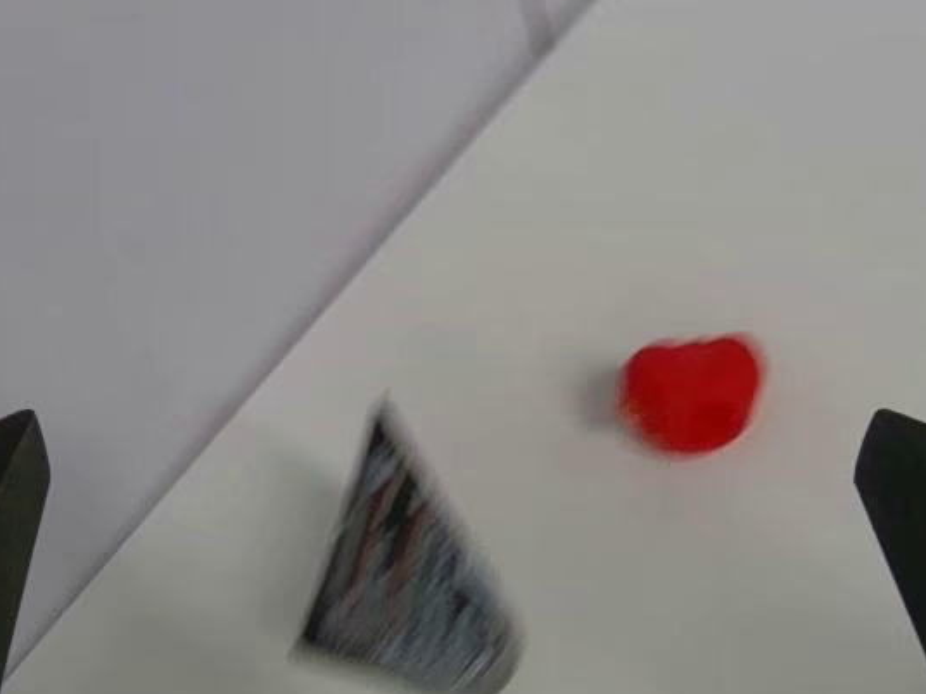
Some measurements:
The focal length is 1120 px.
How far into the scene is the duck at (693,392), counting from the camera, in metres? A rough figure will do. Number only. 0.40
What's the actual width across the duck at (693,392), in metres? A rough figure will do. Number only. 0.05
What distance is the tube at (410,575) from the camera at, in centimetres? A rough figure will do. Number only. 33
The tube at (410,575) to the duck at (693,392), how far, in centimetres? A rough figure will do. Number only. 14
